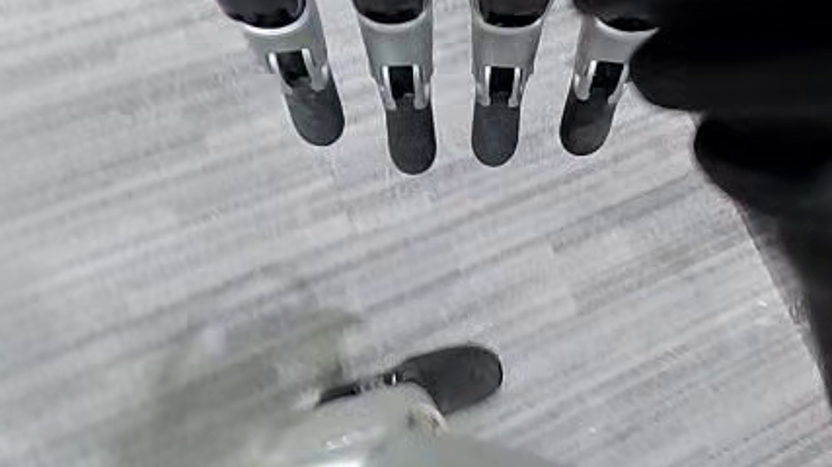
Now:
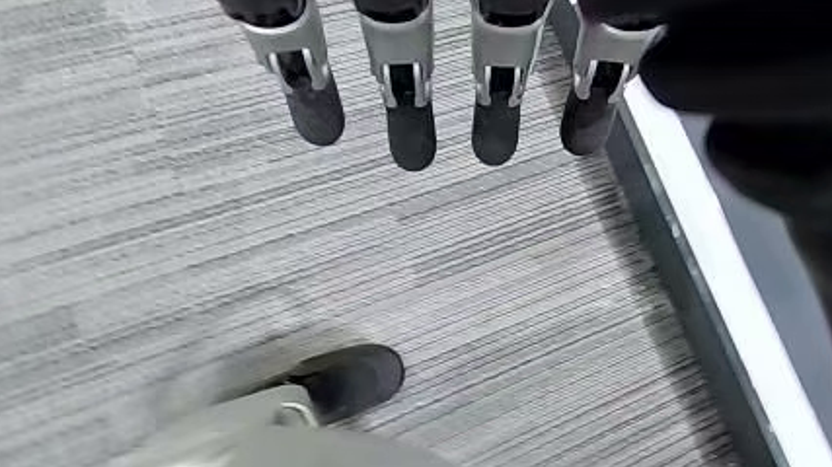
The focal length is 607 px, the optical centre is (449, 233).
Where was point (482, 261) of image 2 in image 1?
[640, 288]
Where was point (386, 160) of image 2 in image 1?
[539, 193]
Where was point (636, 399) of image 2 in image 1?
[800, 418]
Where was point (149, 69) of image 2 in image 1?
hidden
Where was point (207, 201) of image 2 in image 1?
[378, 245]
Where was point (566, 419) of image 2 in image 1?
[734, 441]
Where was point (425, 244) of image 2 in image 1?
[584, 274]
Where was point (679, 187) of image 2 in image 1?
out of view
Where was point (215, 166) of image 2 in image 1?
[382, 211]
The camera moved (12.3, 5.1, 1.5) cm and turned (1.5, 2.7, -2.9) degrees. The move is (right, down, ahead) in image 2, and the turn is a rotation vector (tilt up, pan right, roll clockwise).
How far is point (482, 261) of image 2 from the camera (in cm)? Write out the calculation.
Same point in image 1: (640, 288)
Lens distortion: small
Without the rotation = (640, 288) rotated by (-1.5, -2.7, 2.9) degrees = (606, 312)
Shift in x = 606 - 482 = 124 px
Pixels from centre = 606 - 449 = 157 px
Depth = (focal length × move right - pixels from centre × move ahead) / shift = (607 × 12.3 - 157 × 1.5) / 124 = (7466.1 - 235.5) / 124 = 7230.6 / 124 = 58.3 cm
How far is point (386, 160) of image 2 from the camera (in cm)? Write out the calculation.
Same point in image 1: (539, 193)
Lens distortion: small
Without the rotation = (539, 193) rotated by (-1.5, -2.7, 2.9) degrees = (511, 213)
Shift in x = 511 - 386 = 125 px
Pixels from centre = 511 - 449 = 62 px
Depth = (focal length × move right - pixels from centre × move ahead) / shift = (607 × 12.3 - 62 × 1.5) / 125 = (7466.1 - 93) / 125 = 7373.1 / 125 = 59.0 cm
